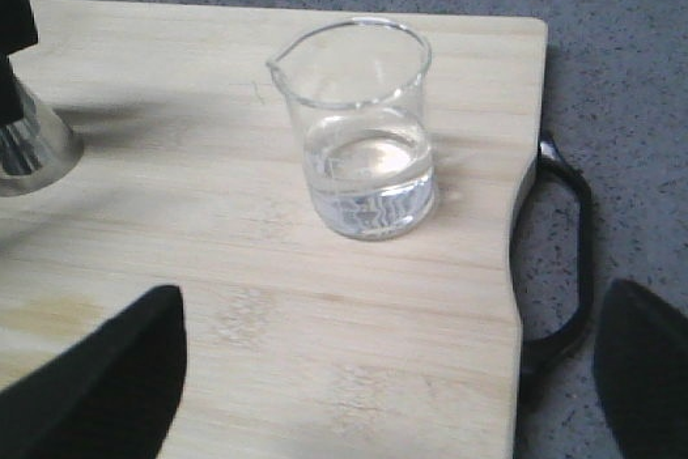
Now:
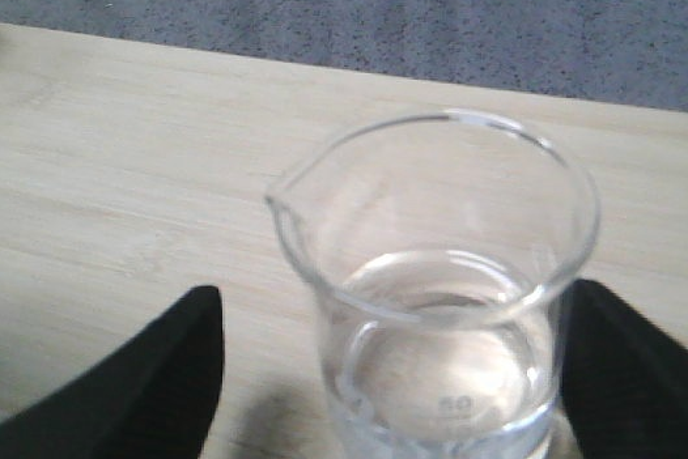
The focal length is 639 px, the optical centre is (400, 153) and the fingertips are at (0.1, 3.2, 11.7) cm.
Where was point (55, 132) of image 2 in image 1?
[81, 71]
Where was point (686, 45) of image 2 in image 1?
out of view
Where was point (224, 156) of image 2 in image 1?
[209, 75]
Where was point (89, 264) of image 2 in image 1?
[135, 147]
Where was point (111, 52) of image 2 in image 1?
[105, 11]
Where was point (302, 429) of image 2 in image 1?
[297, 213]
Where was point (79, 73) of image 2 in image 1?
[84, 29]
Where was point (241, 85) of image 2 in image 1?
[212, 26]
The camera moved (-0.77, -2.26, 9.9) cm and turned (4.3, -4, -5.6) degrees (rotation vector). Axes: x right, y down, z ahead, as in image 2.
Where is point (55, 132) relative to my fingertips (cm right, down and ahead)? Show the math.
In image 1: (81, 71)
Lens distortion: small
With the camera's turn undone = (81, 71) rotated by (-4.3, 4, 5.6) degrees = (144, 94)
Shift in x = 144 - 55 = 89 px
Pixels from centre = 144 - 400 = -256 px
Depth = (focal length * move right - pixels from centre * move ahead) / shift = (639 * (-0.77) - (-256) * 9.9) / 89 = (-492.03 - (-2534.4)) / 89 = 2042.37 / 89 = 22.9 cm
Right of the camera: about -12.2 cm
Down from the camera: about -0.7 cm
From the fingertips = (right, down, depth) - fingertips = (-12.2, -0.7, 22.9) - (0.1, 3.2, 11.7) = (-12.3, -3.9, 11.2) cm
Is that point where the fingertips would close? no
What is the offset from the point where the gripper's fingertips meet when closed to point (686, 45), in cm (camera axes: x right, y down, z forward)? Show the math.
In image 1: out of view, so can't triangulate
Estimated depth: about 29.4 cm
Right of the camera: about 13.0 cm
Down from the camera: about -4.9 cm
From the fingertips = (right, down, depth) - fingertips = (13.0, -4.9, 29.4) - (0.1, 3.2, 11.7) = (12.9, -8.1, 17.7) cm
Is that point where the fingertips would close? no
